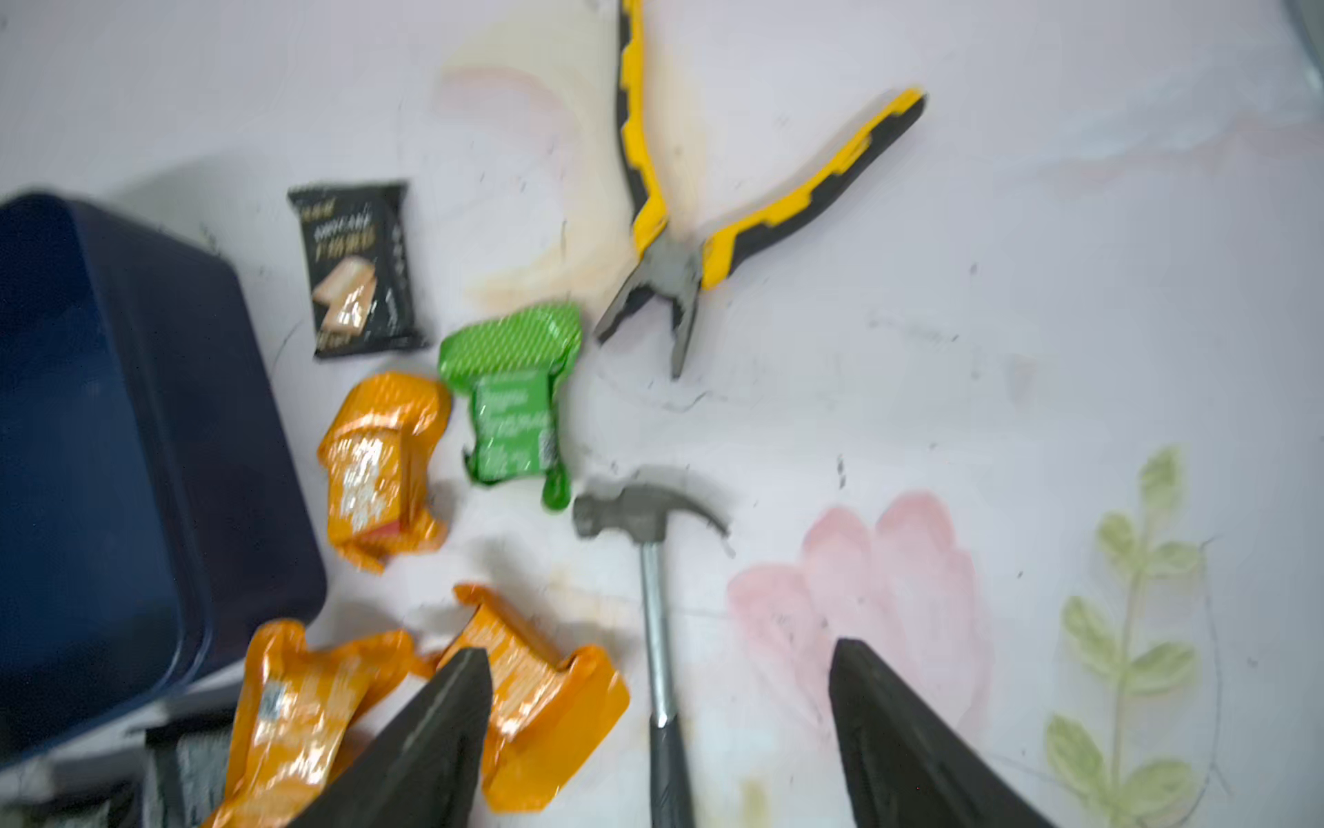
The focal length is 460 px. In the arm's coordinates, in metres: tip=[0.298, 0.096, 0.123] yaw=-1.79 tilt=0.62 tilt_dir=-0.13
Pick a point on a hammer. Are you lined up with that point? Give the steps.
Hammer: at (636, 513)
Spot straight below the gripper: (672, 573)
Error right in the picture ≈ -0.015 m
Error up in the picture ≈ 0.025 m
Picture right, in the arm's axes = (cos(yaw), sin(yaw)) = (cos(-1.79), sin(-1.79)) = (-0.217, -0.976)
Picture up, in the arm's axes = (-sin(yaw), cos(yaw)) = (0.976, -0.217)
Move = error right × picture right + error up × picture up = -0.015 × (-0.217, -0.976) + 0.025 × (0.976, -0.217) = (0.028, 0.009) m
New position = tip + move = (0.298, 0.096) + (0.028, 0.009) = (0.326, 0.105) m
Distance to move = √(0.028² + 0.009²) = 0.029 m
Lined up (within 0.02 m)? 0.029 ≥ 0.02, so no
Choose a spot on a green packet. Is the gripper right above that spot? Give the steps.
Green packet: at (503, 360)
Spot straight below the gripper: (672, 573)
Error right in the picture ≈ -0.078 m
Error up in the picture ≈ 0.088 m
Picture right, in the arm's axes = (cos(yaw), sin(yaw)) = (cos(-1.79), sin(-1.79)) = (-0.217, -0.976)
Picture up, in the arm's axes = (-sin(yaw), cos(yaw)) = (0.976, -0.217)
Move = error right × picture right + error up × picture up = -0.078 × (-0.217, -0.976) + 0.088 × (0.976, -0.217) = (0.103, 0.057) m
New position = tip + move = (0.298, 0.096) + (0.103, 0.057) = (0.401, 0.153) m
Distance to move = √(0.103² + 0.057²) = 0.118 m
Lined up (within 0.02 m)? 0.118 ≥ 0.02, so no
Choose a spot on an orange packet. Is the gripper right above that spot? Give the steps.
Orange packet: at (374, 452)
Spot straight below the gripper: (672, 573)
Error right in the picture ≈ -0.128 m
Error up in the picture ≈ 0.047 m
Picture right, in the arm's axes = (cos(yaw), sin(yaw)) = (cos(-1.79), sin(-1.79)) = (-0.217, -0.976)
Picture up, in the arm's axes = (-sin(yaw), cos(yaw)) = (0.976, -0.217)
Move = error right × picture right + error up × picture up = -0.128 × (-0.217, -0.976) + 0.047 × (0.976, -0.217) = (0.074, 0.115) m
New position = tip + move = (0.298, 0.096) + (0.074, 0.115) = (0.372, 0.211) m
Distance to move = √(0.074² + 0.115²) = 0.137 m
Lined up (within 0.02 m)? 0.137 ≥ 0.02, so no
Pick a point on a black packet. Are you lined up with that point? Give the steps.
Black packet: at (347, 214)
Spot straight below the gripper: (672, 573)
Error right in the picture ≈ -0.152 m
Error up in the picture ≈ 0.150 m
Picture right, in the arm's axes = (cos(yaw), sin(yaw)) = (cos(-1.79), sin(-1.79)) = (-0.217, -0.976)
Picture up, in the arm's axes = (-sin(yaw), cos(yaw)) = (0.976, -0.217)
Move = error right × picture right + error up × picture up = -0.152 × (-0.217, -0.976) + 0.150 × (0.976, -0.217) = (0.179, 0.116) m
New position = tip + move = (0.298, 0.096) + (0.179, 0.116) = (0.477, 0.212) m
Distance to move = √(0.179² + 0.116²) = 0.213 m
Lined up (within 0.02 m)? 0.213 ≥ 0.02, so no
